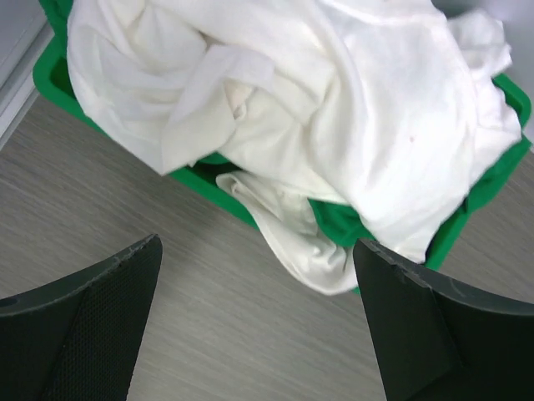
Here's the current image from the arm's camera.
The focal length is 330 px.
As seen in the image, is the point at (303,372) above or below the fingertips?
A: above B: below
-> B
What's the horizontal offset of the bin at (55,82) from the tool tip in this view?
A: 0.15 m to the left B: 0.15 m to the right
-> A
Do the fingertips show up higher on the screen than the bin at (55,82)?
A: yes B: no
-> B
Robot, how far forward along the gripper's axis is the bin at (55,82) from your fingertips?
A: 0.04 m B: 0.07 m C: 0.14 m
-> C
